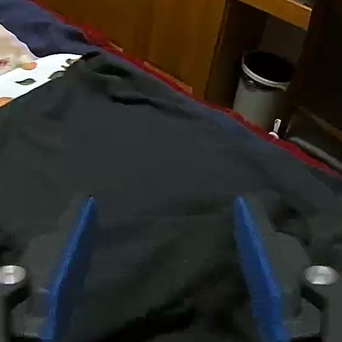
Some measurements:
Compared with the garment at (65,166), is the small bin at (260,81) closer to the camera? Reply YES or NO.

NO

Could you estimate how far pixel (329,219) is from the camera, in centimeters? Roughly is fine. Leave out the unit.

27

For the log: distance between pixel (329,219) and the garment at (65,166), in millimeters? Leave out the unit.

208

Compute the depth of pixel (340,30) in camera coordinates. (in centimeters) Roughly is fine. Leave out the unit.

64

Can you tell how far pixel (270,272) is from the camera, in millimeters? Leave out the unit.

85

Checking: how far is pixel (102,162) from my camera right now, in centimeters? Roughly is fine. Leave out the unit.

30

